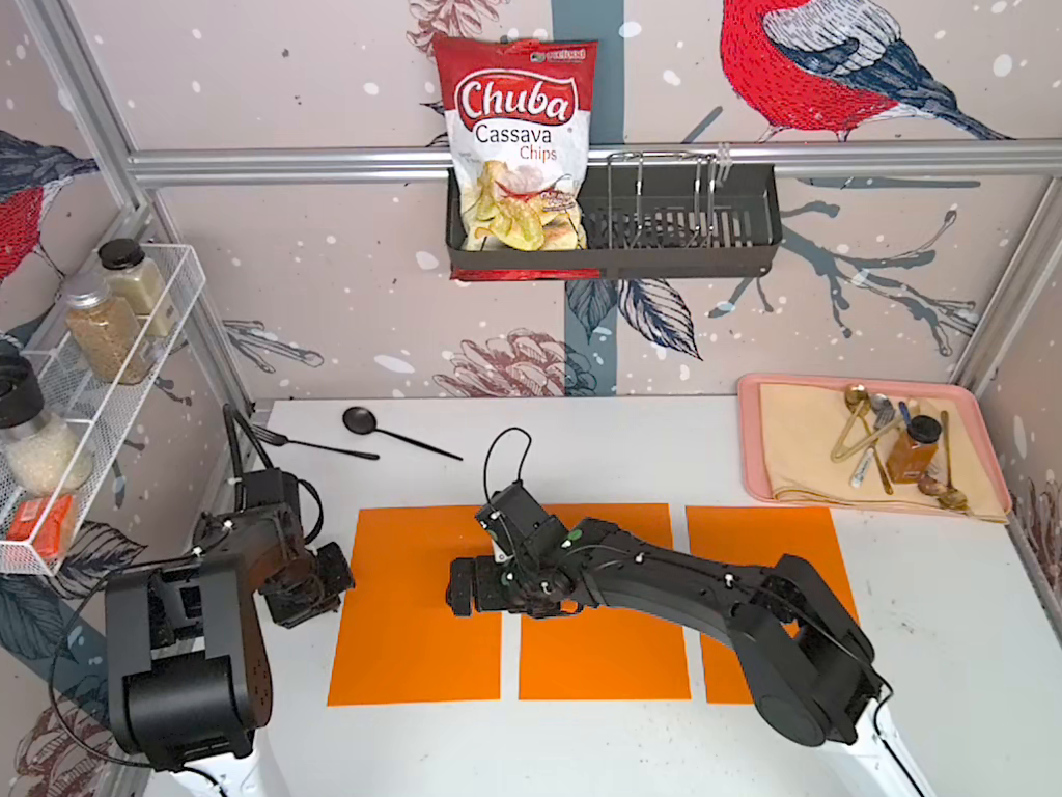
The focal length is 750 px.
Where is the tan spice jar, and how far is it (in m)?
(132, 274), 0.815 m
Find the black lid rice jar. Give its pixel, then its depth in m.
(2, 394), 0.643 m
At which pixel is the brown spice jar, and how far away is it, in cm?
(102, 328), 76.3 cm
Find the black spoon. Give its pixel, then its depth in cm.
(359, 419), 118.7 cm
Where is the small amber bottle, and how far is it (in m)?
(911, 456), 1.069 m
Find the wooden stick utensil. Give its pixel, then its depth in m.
(948, 483), 1.106 m
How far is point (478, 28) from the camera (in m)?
0.86
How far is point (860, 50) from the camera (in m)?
0.89
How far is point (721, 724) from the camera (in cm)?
89.1
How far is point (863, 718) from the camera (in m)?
0.60
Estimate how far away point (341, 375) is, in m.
1.24
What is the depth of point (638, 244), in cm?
108.6
